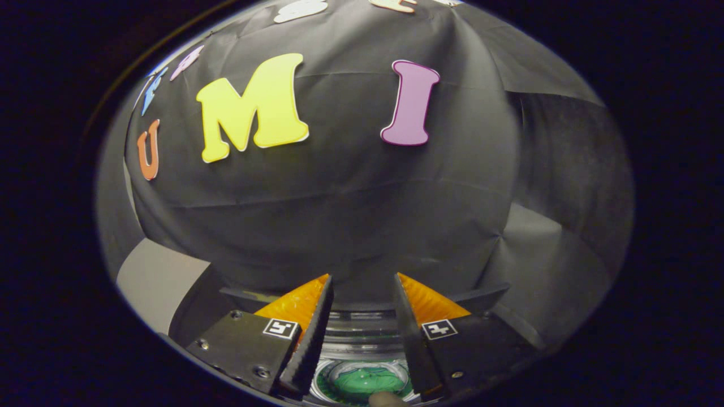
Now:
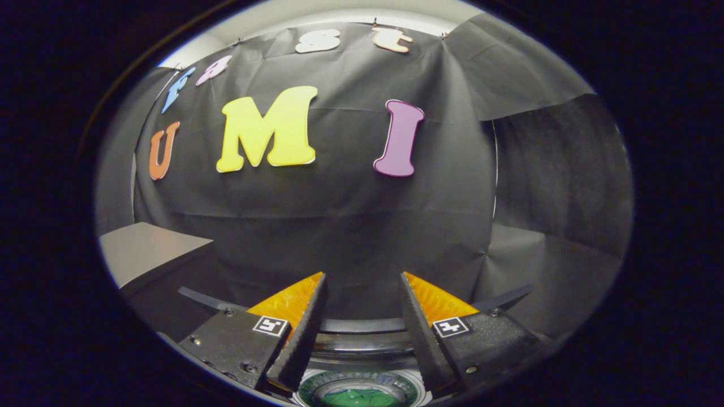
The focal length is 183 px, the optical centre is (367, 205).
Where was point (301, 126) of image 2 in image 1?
[287, 100]
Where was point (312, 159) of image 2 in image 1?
[306, 135]
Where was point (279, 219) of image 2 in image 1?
[279, 202]
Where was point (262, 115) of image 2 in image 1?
[240, 94]
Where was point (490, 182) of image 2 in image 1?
[513, 156]
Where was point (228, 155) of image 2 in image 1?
[212, 143]
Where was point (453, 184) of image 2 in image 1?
[472, 157]
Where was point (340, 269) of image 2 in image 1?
[348, 245]
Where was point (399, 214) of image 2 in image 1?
[410, 187]
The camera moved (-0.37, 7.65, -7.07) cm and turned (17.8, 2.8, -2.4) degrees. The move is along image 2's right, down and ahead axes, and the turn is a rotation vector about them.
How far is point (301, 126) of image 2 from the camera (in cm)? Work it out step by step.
In image 1: (287, 100)
Lens distortion: too large to triangulate
Estimated depth ≈ 47.8 cm
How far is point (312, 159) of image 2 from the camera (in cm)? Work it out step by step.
In image 1: (306, 135)
Lens distortion: too large to triangulate
Estimated depth ≈ 51.4 cm
